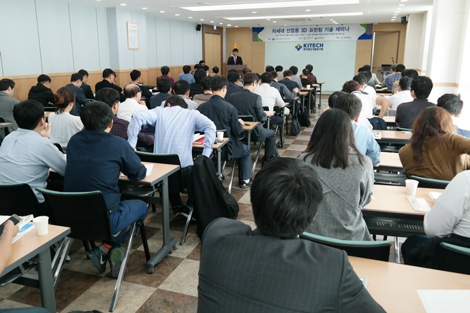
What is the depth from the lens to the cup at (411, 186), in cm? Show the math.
Edges: (411, 179), (411, 195)
Real size parallel to the image plane ≈ 9.9 cm
Size in the image = 195 − 179 = 16 px
Focal length ≈ 350 px
Distance from the camera = focal length × real size ÷ size in the image = 350 × 9.9 ÷ 16 = 216.6 cm
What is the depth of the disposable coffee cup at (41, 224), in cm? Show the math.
Edges: (40, 216), (40, 235)
Real size parallel to the image plane ≈ 10.2 cm
Size in the image = 235 − 216 = 19 px
Distance from the camera = focal length × real size ÷ size in the image = 350 × 10.2 ÷ 19 = 187.9 cm
